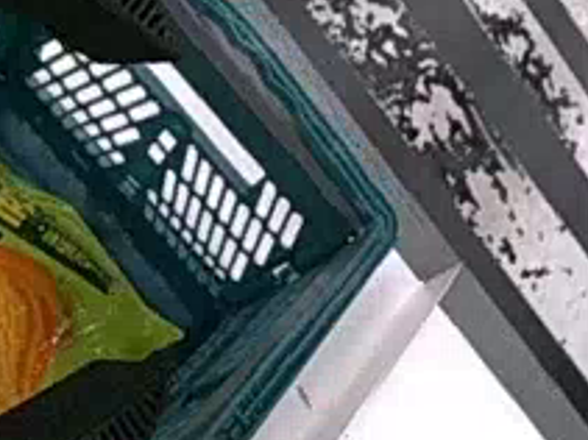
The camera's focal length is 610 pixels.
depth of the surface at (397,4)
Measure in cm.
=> approx. 186.8 centimeters
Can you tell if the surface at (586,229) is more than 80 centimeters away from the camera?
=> yes
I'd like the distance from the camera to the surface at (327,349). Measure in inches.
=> approx. 16.2 inches
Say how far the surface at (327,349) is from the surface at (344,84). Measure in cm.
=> approx. 128.3 centimeters
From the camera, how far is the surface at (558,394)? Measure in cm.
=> approx. 161.8 centimeters
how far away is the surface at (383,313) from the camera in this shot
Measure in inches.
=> approx. 17.3 inches
